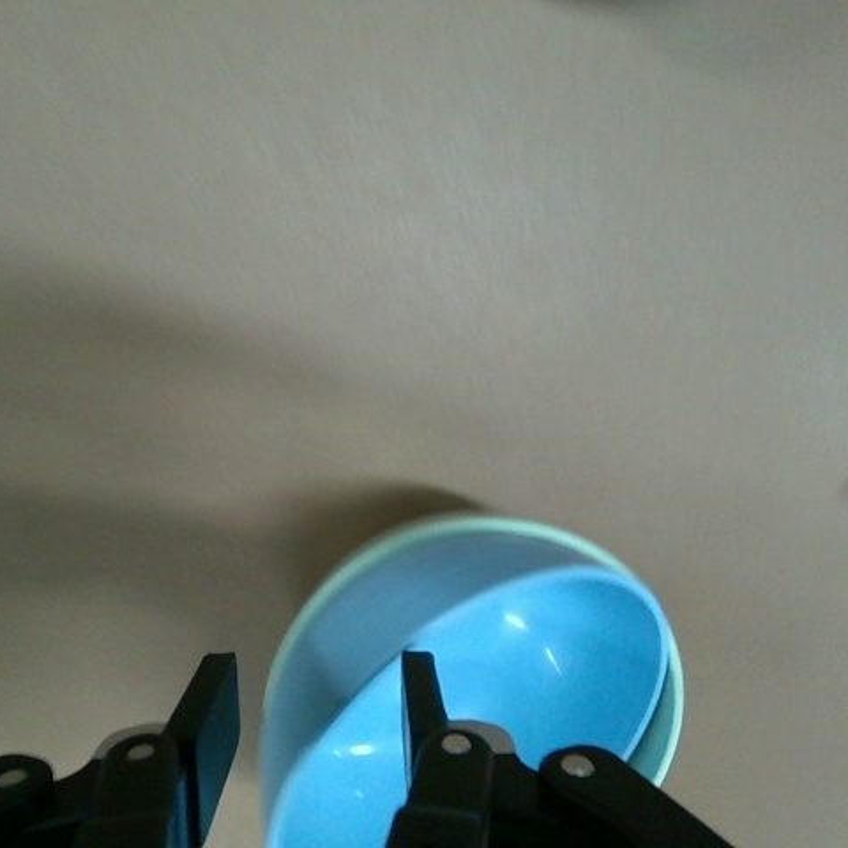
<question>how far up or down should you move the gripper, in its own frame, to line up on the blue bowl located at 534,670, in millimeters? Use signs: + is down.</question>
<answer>34</answer>
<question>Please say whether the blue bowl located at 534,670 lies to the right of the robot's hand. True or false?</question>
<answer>true</answer>
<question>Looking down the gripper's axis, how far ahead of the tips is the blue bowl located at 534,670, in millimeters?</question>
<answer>87</answer>
